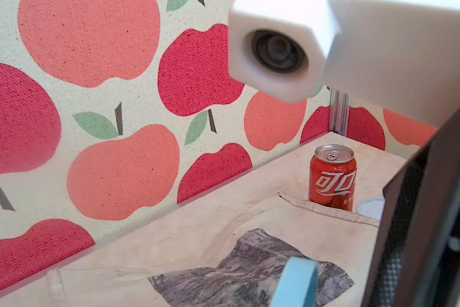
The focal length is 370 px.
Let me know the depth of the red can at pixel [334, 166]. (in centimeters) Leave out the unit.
49.2
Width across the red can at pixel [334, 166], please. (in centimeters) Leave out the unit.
6.0
